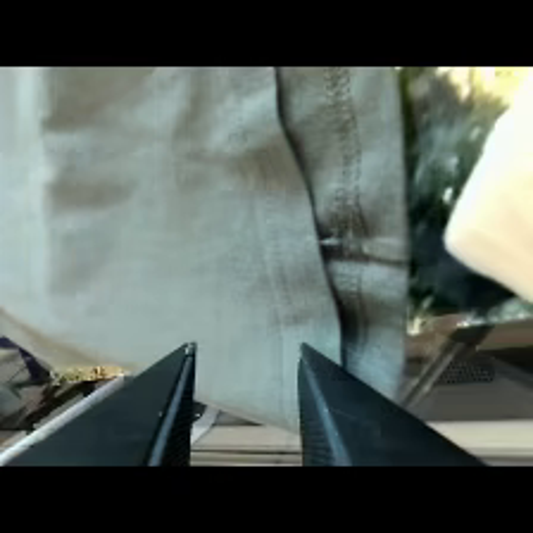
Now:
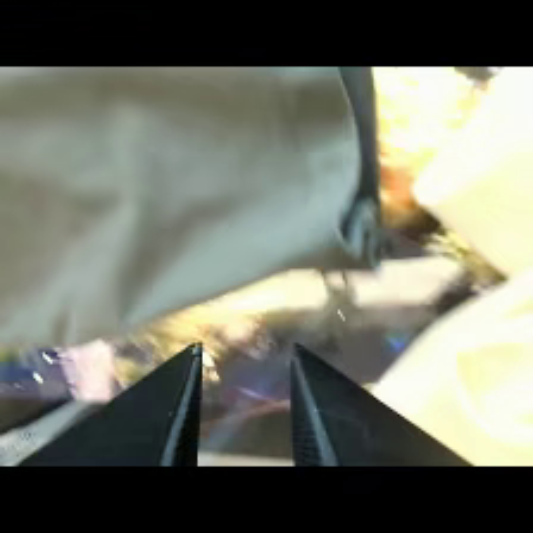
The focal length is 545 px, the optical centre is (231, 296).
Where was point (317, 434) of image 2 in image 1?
on the gripper
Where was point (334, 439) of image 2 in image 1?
on the gripper
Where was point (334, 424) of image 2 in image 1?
on the gripper
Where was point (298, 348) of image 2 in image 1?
on the gripper
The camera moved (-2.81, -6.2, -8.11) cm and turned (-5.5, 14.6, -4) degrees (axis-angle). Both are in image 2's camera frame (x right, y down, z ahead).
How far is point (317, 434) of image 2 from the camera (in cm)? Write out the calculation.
Match in image 1: it moves with the camera, so can't triangulate
Estimated depth ≈ 13.1 cm
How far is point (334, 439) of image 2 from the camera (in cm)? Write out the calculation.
Match in image 1: it moves with the camera, so can't triangulate
Estimated depth ≈ 11.6 cm
